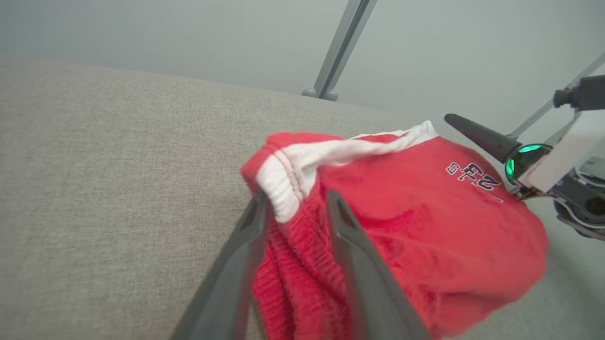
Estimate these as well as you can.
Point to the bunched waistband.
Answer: (283, 189)
